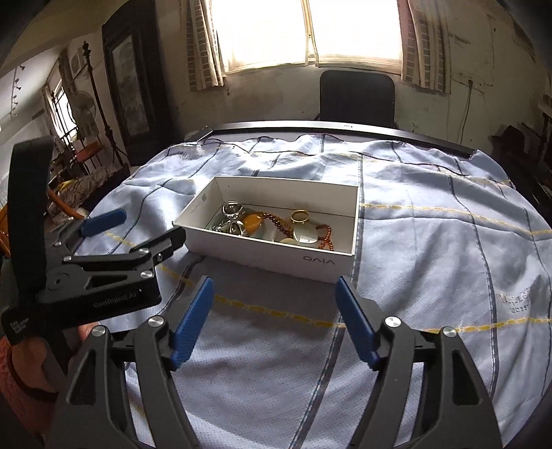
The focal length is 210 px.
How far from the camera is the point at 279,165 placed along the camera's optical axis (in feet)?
1.220

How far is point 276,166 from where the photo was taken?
37.1 centimetres

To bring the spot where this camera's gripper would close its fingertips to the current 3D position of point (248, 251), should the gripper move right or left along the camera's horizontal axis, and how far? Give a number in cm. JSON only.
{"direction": "left", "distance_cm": 2.4}

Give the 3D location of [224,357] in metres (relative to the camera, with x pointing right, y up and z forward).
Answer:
(-0.040, -0.106, 0.145)

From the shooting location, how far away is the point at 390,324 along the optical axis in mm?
65

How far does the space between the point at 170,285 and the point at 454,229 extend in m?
0.335

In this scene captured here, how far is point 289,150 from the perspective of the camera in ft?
1.354

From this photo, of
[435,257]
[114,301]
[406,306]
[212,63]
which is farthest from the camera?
[212,63]

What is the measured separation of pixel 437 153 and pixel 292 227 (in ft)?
1.356

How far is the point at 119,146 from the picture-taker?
1.591 meters

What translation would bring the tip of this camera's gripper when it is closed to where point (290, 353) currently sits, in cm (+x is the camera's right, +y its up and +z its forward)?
(1.2, -6.3, 1.6)

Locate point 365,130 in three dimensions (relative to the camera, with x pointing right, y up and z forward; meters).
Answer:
(0.232, 0.242, 0.461)

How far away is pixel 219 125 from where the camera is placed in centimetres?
62.5

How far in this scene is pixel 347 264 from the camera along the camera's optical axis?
6.26 inches

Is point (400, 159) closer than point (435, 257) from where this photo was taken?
No

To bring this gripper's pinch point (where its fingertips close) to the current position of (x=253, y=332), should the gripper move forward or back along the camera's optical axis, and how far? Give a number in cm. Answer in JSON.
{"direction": "forward", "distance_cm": 3.3}

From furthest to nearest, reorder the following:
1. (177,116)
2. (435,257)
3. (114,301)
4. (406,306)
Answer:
(177,116) → (435,257) → (406,306) → (114,301)

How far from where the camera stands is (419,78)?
0.675 metres

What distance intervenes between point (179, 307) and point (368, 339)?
0.077 m

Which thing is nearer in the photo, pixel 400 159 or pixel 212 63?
pixel 400 159

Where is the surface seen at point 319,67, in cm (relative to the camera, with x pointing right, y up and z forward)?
(25.8, 89.5, 93.4)

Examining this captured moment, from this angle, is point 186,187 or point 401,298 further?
point 186,187

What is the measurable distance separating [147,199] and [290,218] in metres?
0.235

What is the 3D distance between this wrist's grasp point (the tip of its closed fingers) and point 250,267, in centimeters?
8.7

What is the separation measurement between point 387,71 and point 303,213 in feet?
3.791

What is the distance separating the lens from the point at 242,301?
18.6 cm

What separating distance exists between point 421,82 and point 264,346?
121.6cm
